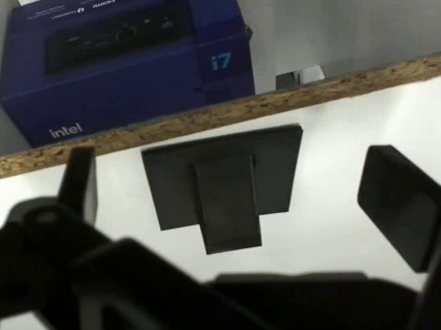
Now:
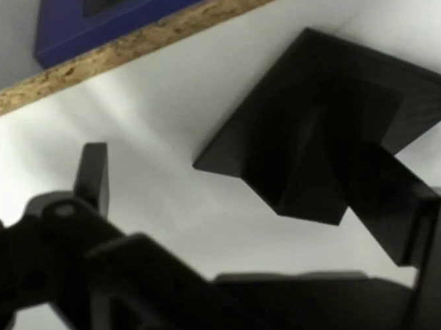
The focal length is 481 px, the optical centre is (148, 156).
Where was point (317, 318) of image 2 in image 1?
on the gripper
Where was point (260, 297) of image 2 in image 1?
on the gripper
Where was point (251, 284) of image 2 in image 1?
on the gripper
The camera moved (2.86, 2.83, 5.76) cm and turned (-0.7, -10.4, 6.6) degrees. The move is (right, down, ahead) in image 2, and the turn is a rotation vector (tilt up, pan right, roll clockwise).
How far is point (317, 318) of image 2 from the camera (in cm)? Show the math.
In image 1: it moves with the camera, so can't triangulate
Depth ≈ 8.5 cm
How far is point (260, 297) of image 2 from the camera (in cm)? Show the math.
In image 1: it moves with the camera, so can't triangulate
Depth ≈ 8.9 cm
